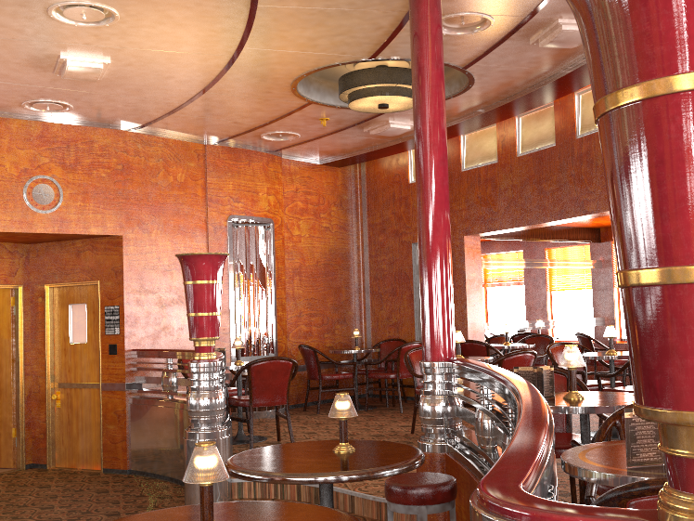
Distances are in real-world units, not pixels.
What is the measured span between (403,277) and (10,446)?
5.09 metres

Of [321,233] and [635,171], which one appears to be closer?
[635,171]

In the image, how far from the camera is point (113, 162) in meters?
8.61

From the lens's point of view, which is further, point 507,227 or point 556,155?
point 507,227

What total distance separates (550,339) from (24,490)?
6.13m

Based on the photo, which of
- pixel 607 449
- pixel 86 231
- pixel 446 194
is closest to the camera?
pixel 607 449

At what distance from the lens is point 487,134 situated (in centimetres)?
970

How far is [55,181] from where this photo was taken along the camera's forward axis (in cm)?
826

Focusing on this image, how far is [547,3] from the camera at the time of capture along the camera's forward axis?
5527 millimetres

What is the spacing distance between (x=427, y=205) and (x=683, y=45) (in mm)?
4040

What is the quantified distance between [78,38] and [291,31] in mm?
1541

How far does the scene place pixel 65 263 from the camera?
8978 millimetres

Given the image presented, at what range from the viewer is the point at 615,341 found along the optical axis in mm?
11375

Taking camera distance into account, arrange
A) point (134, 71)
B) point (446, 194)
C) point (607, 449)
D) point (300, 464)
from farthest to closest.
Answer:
point (134, 71), point (446, 194), point (300, 464), point (607, 449)

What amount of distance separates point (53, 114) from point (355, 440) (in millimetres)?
5677

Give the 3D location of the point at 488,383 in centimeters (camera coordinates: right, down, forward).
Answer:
(67, 58, 386)

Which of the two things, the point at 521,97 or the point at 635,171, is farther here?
the point at 521,97

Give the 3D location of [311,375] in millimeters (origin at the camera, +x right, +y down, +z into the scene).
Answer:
(-423, 1369, 9794)

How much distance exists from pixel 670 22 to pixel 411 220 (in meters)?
9.82

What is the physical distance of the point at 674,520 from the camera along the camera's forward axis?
1.02 meters

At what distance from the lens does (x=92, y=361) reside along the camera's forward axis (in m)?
8.85

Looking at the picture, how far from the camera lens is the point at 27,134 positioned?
26.7 ft

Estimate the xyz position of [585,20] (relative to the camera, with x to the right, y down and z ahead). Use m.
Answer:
(0.32, -0.32, 1.09)
